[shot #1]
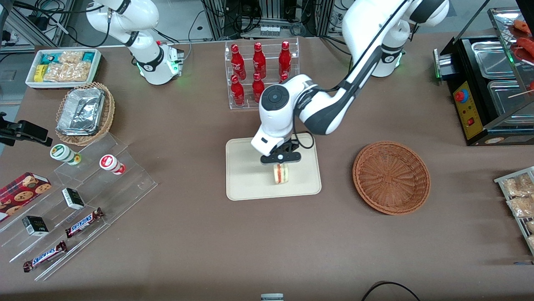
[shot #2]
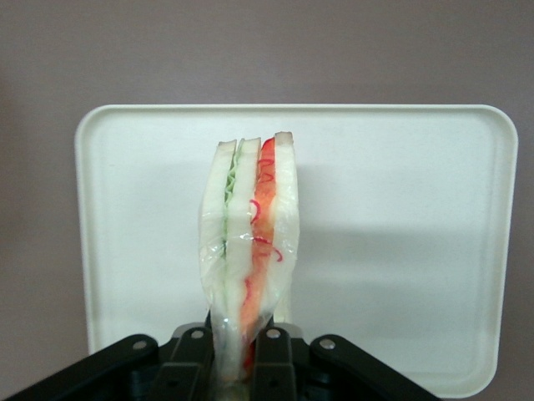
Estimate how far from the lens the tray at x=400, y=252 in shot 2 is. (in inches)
11.5 inches

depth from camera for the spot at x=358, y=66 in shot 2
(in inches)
11.0 inches

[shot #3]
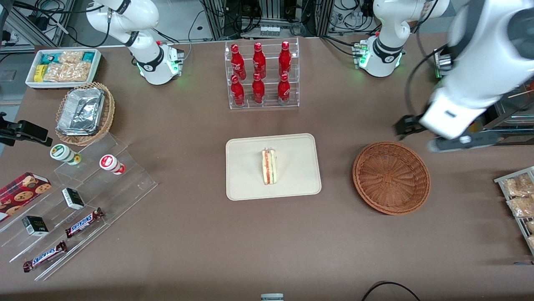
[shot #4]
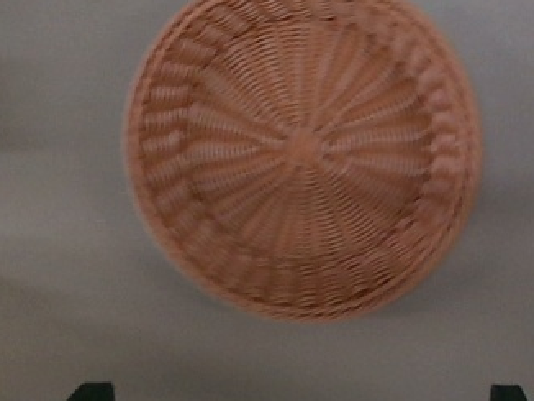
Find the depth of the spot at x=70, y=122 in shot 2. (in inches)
11.6 inches

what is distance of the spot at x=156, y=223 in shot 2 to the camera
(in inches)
11.8 inches

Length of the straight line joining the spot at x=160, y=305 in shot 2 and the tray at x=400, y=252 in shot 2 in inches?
9.1 inches

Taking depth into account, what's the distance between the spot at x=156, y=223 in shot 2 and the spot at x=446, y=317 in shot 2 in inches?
11.2 inches

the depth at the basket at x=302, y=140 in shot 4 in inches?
22.0 inches

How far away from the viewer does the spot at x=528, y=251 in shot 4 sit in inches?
21.9 inches

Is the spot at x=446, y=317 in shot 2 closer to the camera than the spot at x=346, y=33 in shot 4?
Yes

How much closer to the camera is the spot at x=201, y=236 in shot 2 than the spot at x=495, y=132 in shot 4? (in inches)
15.7 inches

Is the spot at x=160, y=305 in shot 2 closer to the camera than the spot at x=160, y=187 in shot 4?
Yes

